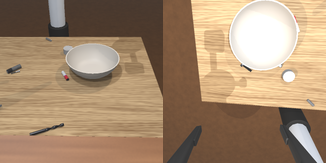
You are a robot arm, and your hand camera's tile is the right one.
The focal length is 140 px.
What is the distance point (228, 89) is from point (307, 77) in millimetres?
258

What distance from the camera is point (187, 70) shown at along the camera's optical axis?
1363 mm

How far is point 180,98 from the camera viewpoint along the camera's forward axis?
150.0 cm

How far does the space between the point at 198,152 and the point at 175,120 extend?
55.2cm

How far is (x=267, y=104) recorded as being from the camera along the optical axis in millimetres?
482

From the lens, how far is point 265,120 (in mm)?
1510

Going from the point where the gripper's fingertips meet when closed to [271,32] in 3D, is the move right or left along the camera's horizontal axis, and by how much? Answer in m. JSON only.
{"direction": "right", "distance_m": 0.080}

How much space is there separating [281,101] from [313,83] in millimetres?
118

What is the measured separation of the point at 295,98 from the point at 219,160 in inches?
69.71

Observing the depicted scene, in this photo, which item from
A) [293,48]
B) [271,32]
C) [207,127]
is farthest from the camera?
[207,127]

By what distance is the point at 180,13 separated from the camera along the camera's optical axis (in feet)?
3.816

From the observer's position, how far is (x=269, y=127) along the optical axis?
1.540 meters

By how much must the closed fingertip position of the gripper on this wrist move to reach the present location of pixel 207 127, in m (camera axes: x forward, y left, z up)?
(1.479, 0.444, -0.508)

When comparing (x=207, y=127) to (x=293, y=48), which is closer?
(x=293, y=48)

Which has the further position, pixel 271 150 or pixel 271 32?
pixel 271 150

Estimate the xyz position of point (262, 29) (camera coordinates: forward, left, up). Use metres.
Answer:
(0.386, -0.051, 0.146)

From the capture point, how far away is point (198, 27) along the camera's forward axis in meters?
0.402

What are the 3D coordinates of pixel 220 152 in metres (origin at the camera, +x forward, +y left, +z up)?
(1.762, 0.316, -0.917)

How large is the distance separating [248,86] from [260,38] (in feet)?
0.524

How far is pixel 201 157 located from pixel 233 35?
1.951 m

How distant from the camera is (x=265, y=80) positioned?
0.447 m

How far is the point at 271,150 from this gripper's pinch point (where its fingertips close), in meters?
1.752

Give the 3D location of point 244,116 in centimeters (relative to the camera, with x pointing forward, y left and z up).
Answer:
(151.3, -0.6, -38.7)

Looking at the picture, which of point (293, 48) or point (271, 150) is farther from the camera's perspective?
point (271, 150)

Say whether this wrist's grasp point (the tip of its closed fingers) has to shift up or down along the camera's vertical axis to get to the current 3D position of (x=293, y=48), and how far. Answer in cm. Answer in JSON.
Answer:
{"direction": "up", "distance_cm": 13.5}

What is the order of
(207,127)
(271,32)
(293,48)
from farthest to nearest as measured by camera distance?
(207,127) > (271,32) > (293,48)

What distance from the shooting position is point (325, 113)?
141.3 cm
